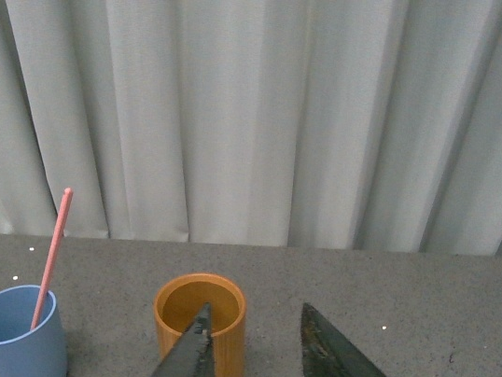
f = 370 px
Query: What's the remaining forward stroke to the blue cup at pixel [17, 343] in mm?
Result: Roughly 159 millimetres.
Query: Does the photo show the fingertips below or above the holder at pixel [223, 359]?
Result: In the photo, the fingertips are above the holder at pixel [223, 359].
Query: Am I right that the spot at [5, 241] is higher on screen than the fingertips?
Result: Yes.
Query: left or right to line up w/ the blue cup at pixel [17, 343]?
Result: Left, I think.
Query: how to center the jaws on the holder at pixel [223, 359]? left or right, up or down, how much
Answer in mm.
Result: 4 millimetres left and 186 millimetres down, then it's aligned.
